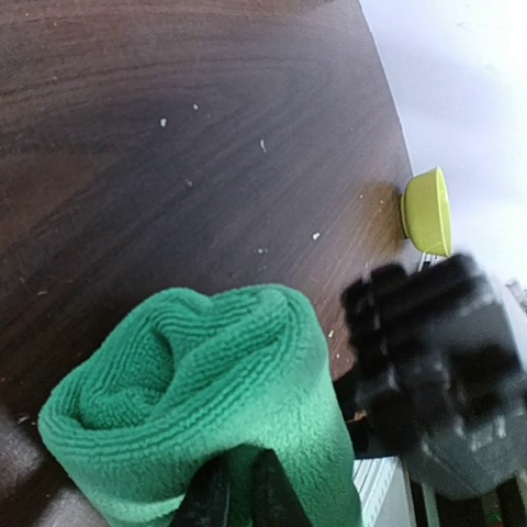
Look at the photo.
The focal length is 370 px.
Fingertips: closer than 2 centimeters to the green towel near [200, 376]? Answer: No.
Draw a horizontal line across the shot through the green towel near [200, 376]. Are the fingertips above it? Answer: No.
